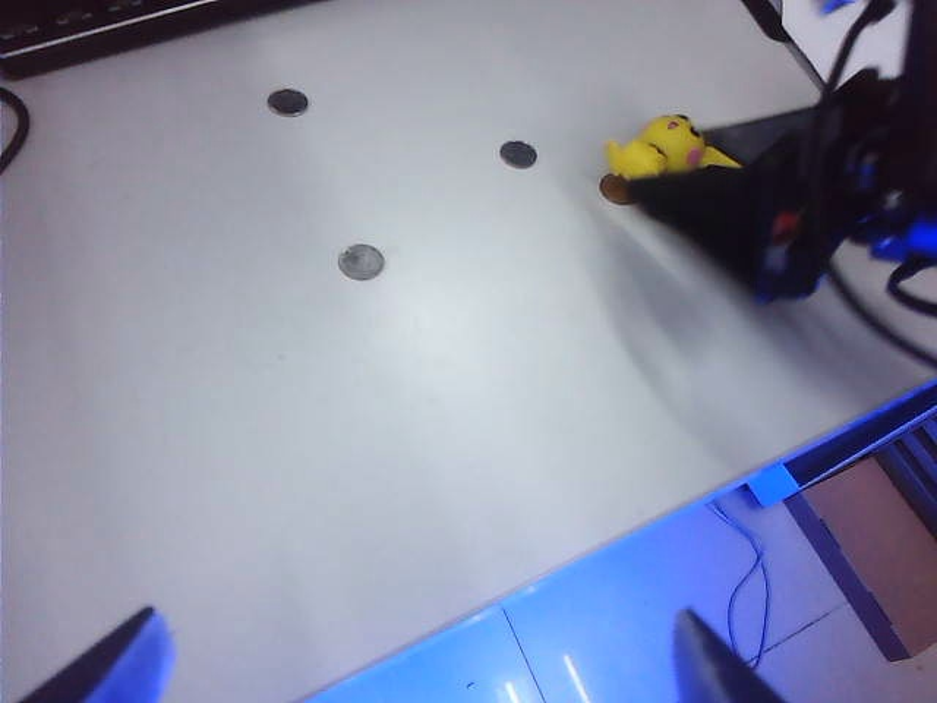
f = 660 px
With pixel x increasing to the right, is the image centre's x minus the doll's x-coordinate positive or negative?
Negative

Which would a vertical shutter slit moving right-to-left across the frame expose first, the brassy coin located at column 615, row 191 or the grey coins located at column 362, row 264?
The brassy coin

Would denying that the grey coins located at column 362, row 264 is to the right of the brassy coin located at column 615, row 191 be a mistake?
No

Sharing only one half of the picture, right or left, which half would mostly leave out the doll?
Left

